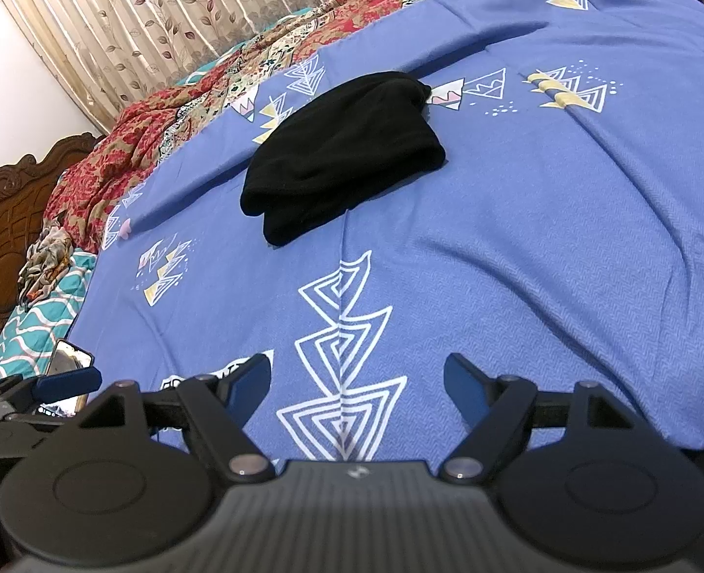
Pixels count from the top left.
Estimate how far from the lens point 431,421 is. About 18.8 centimeters.
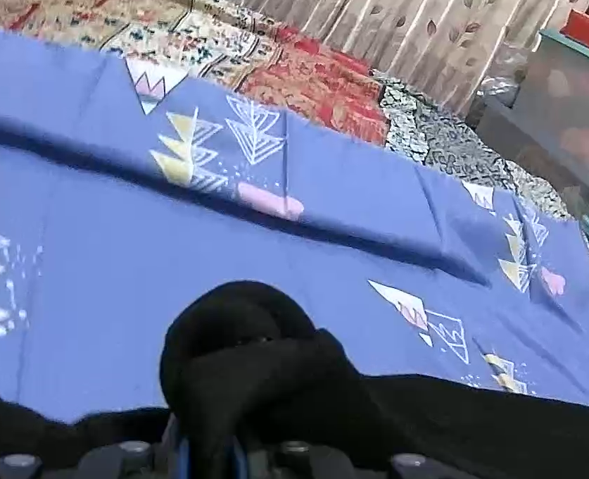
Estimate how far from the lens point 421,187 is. About 78.0 centimeters.
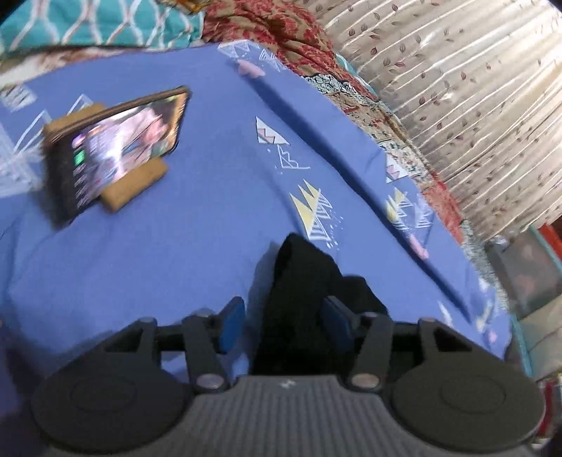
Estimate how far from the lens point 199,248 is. About 21.5 centimeters.
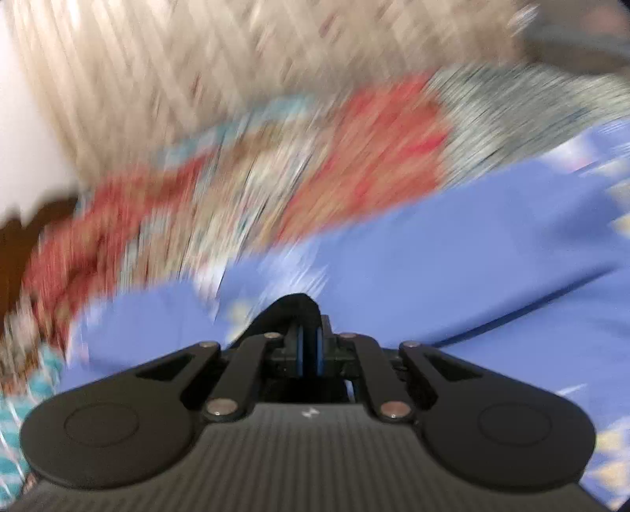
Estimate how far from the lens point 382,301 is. About 30.6 centimeters.
